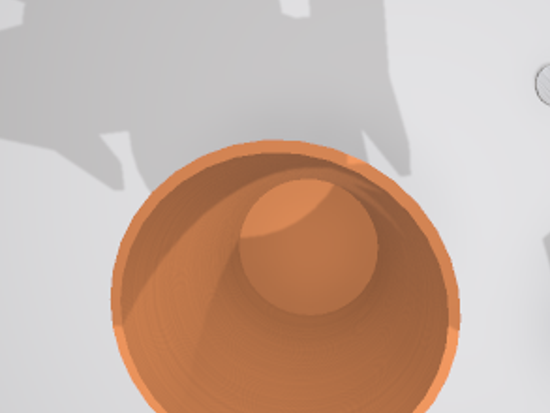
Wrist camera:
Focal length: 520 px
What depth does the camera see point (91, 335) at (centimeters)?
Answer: approx. 24.0cm
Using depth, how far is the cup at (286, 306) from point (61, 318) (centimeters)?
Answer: approx. 11.5cm
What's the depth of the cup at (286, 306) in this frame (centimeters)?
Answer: approx. 21.9cm
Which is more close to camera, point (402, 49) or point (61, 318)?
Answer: point (402, 49)
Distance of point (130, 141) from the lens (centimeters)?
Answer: approx. 22.4cm
